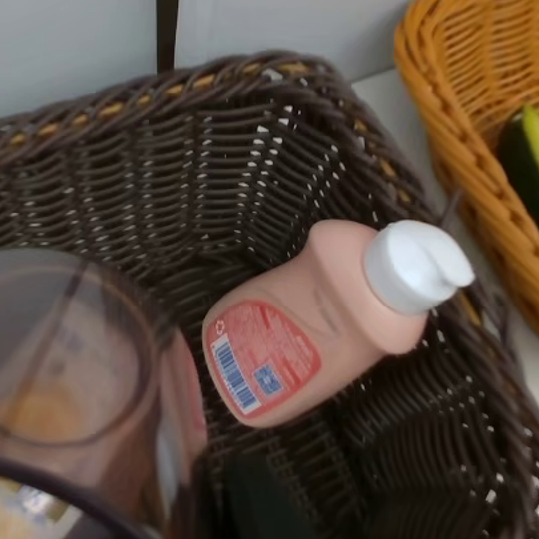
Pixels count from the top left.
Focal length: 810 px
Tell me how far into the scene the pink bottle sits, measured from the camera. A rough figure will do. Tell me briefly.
Depth: 0.30 m.
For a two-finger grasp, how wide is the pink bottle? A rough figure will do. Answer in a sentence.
I'd say 0.05 m.
